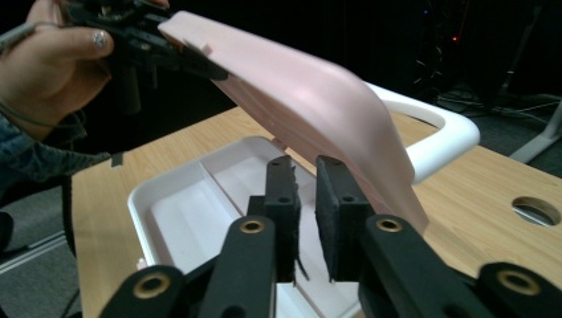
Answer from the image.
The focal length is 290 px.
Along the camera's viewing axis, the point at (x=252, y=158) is 340 mm out.
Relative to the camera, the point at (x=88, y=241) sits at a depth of 408 mm.
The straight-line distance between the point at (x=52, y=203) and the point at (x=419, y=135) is 1905 mm.
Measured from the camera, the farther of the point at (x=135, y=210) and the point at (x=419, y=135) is the point at (x=419, y=135).
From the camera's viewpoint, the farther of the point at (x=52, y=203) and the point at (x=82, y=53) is the point at (x=52, y=203).
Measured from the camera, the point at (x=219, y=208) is 283 mm away.
